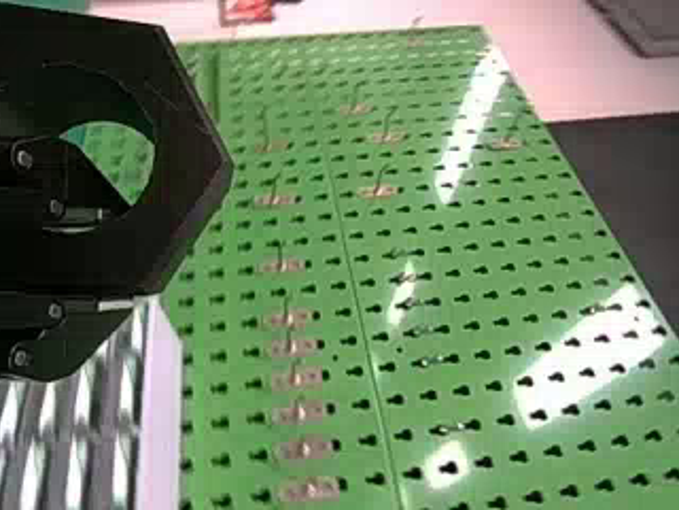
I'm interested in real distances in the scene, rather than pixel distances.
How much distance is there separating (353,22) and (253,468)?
4.483 ft

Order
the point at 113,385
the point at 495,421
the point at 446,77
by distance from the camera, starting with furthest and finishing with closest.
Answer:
the point at 446,77
the point at 495,421
the point at 113,385

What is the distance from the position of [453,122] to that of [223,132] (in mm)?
501

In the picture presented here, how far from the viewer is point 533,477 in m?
0.614

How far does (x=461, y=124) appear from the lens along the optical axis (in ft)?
3.361

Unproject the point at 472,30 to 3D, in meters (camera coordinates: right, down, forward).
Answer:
(0.356, -0.605, 1.254)

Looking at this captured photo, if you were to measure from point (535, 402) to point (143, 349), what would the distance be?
54.3 centimetres

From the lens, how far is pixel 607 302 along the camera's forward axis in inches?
30.68

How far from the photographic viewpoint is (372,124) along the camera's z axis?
39.58 inches

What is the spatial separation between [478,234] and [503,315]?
0.535 feet

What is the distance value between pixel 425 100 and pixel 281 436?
0.798 metres

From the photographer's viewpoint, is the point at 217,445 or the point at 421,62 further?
the point at 421,62

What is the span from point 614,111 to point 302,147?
824 millimetres

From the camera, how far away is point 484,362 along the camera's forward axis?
70.3cm

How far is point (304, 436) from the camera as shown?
62.2 cm

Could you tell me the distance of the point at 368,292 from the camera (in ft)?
2.495

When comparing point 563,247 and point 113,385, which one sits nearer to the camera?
point 113,385

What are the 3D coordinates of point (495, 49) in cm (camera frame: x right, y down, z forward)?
(40.1, -53.0, 120.3)

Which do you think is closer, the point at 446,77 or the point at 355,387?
the point at 355,387

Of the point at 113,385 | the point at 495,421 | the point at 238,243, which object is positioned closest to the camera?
the point at 113,385

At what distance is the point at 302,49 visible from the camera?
45.64 inches

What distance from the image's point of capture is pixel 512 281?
792 mm

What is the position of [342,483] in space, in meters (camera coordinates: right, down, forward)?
(0.004, 0.302, 0.602)
